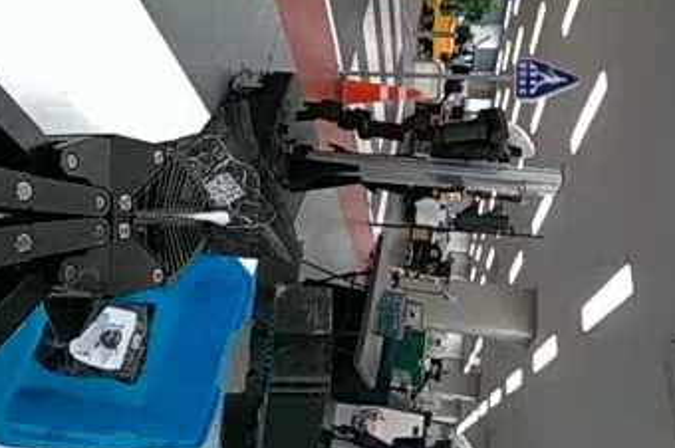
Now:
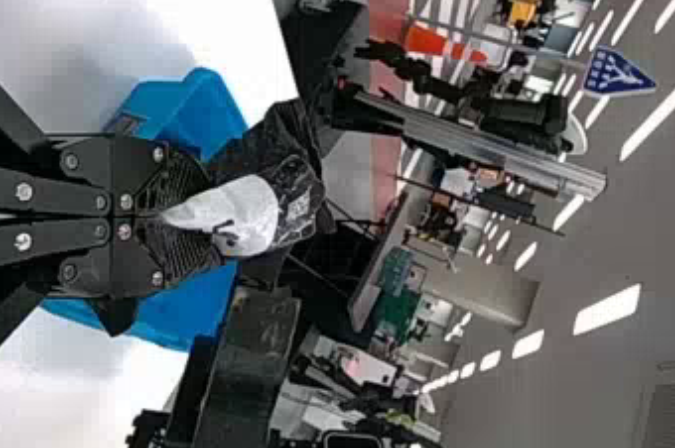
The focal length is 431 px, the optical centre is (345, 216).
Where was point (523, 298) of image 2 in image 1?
[526, 309]
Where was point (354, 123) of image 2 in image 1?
[312, 182]
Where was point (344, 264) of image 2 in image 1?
[339, 320]
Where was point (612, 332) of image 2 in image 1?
[619, 317]
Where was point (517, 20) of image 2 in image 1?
[441, 54]
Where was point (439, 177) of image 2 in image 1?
[412, 213]
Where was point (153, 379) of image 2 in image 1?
out of view
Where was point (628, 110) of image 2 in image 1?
[563, 108]
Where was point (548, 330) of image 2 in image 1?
[559, 333]
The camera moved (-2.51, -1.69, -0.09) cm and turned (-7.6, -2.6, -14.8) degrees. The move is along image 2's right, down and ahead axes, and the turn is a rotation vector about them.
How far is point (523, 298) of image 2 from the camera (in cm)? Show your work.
Same point in image 1: (526, 309)
Lens distortion: small
With the camera's turn undone = (526, 309) rotated by (7.6, 2.6, 14.8) degrees = (522, 297)
Disparity in x = 522 - 523 = -1 px, too small to triangulate
Depth by eye ~ 660.0 cm
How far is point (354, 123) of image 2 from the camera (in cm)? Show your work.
Same point in image 1: (312, 182)
Lens distortion: small
With the camera's turn undone = (312, 182) rotated by (7.6, 2.6, 14.8) degrees = (348, 119)
Disparity in x = 348 - 354 = -6 px, too small to triangulate
Depth by eye ~ 196.8 cm
